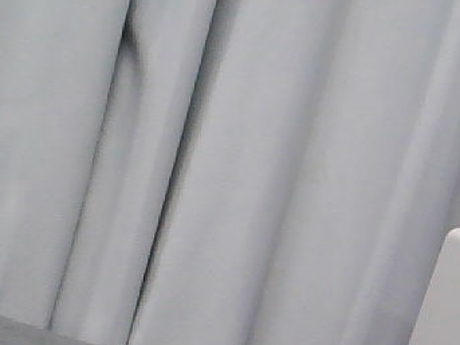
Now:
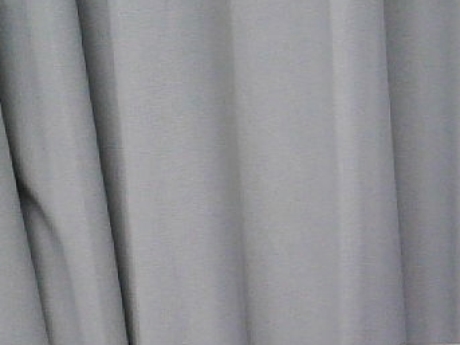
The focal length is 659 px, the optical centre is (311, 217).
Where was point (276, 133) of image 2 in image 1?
[371, 62]
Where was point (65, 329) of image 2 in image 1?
[109, 167]
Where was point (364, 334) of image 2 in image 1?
[391, 269]
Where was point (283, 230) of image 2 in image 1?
[345, 153]
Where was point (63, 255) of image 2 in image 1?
[140, 95]
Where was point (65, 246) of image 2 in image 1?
[146, 85]
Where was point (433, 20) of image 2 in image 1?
out of view
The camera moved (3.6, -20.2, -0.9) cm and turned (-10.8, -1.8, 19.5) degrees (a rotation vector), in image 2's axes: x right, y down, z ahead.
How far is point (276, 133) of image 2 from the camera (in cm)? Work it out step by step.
Same point in image 1: (371, 62)
Lens distortion: small
Corrected for the turn = (371, 62) rotated by (10.8, 1.8, -19.5) degrees = (315, -91)
Disparity in y = -91 - 133 = -224 px
Pixels from centre = -91 - 217 = -308 px
Depth = (focal length · move down - pixels from centre · move ahead) / disparity = (659 · (-20.2) - (-308) · (-0.9)) / (-224) = (-13311.8 - 277.2) / (-224) = -13589 / (-224) = 60.7 cm
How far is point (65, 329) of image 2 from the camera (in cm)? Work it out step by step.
Same point in image 1: (109, 167)
Lens distortion: small
Corrected for the turn = (109, 167) rotated by (10.8, 1.8, -19.5) degrees = (101, 111)
Disparity in y = 111 - 329 = -218 px
Pixels from centre = 111 - 217 = -106 px
Depth = (focal length · move down - pixels from centre · move ahead) / disparity = (659 · (-20.2) - (-106) · (-0.9)) / (-218) = (-13311.8 - 95.4) / (-218) = -13407.2 / (-218) = 61.5 cm
